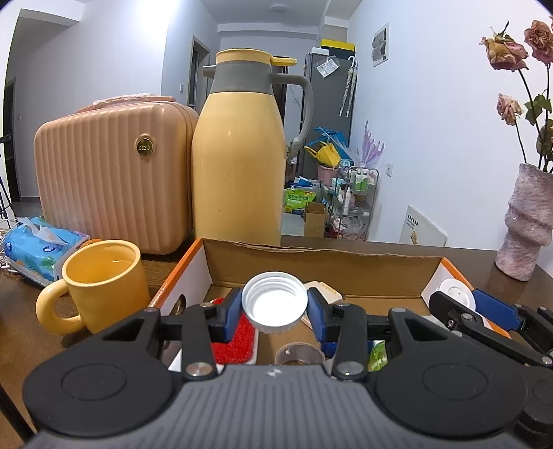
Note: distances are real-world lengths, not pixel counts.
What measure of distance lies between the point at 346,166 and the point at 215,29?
3518mm

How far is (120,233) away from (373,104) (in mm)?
2241

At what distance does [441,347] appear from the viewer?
6.1 centimetres

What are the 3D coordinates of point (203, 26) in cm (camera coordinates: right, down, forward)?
(-104.3, -294.8, 276.5)

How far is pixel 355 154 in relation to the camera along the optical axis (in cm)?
245.0

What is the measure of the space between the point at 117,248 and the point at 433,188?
4.349ft

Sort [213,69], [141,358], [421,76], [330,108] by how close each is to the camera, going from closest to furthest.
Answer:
[141,358] → [213,69] → [421,76] → [330,108]

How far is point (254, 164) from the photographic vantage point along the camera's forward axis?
330 millimetres

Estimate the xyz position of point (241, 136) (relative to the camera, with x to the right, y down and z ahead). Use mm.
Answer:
(-44, -121, 314)

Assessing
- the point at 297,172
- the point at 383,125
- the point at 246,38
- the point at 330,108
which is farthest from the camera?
the point at 246,38

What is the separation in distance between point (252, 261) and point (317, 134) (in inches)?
100.34

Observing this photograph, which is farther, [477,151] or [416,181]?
[416,181]

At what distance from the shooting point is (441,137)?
3.353ft

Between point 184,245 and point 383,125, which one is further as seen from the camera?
point 383,125

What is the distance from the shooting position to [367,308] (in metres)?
0.312

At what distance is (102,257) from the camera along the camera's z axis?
264 millimetres

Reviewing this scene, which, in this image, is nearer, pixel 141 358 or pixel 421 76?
pixel 141 358

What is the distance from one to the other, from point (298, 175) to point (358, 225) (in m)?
1.287

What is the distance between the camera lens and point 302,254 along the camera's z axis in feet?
1.029

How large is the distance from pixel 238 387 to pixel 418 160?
152.9cm

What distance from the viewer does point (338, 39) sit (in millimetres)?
2750

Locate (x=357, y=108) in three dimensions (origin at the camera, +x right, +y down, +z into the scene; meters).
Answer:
(0.861, -1.291, 2.427)

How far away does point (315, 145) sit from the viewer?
265.0 centimetres
